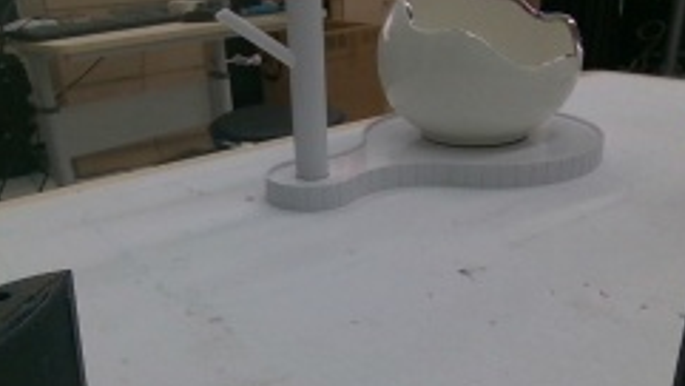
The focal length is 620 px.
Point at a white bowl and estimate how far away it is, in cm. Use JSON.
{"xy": [481, 58], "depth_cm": 37.0}
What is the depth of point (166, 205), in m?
0.390
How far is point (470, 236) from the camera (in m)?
0.323
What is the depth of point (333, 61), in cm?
225.4
